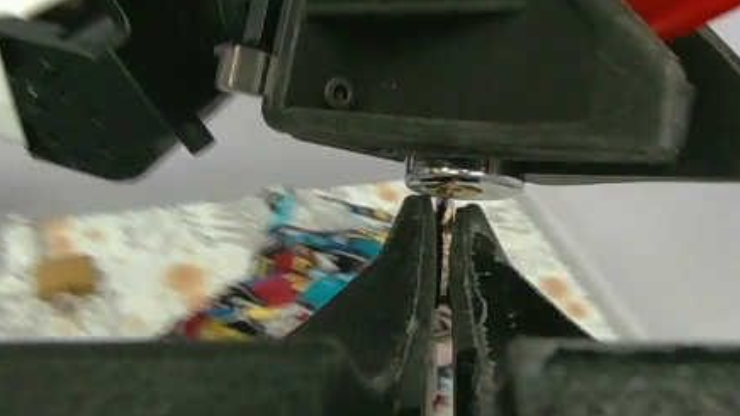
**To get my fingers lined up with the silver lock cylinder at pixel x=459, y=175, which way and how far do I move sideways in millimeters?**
right: 2

